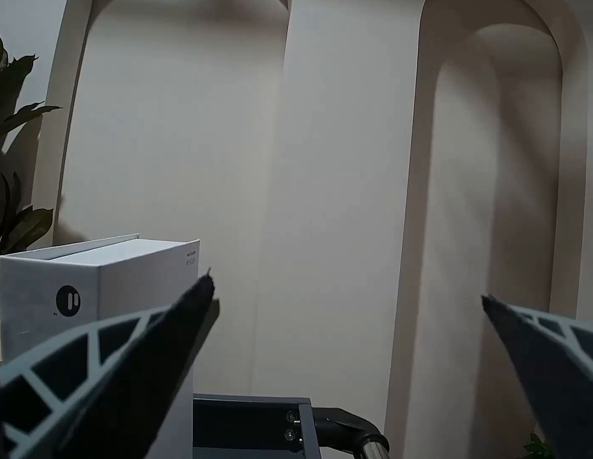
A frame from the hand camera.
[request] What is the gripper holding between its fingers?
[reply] Nothing
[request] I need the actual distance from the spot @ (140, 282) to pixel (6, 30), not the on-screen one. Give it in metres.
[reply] 1.69 m
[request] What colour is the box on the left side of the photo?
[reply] The box is white.
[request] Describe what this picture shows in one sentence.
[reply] Two open gripper fingers frame a view of a pale wall with arched recesses, with a white box and plant leaves on the left and part of a dark metal frame with a black fitting at the bottom.
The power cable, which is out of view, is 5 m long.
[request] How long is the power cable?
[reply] The power cable is 5 m long.
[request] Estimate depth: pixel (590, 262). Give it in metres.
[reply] 1.57 m
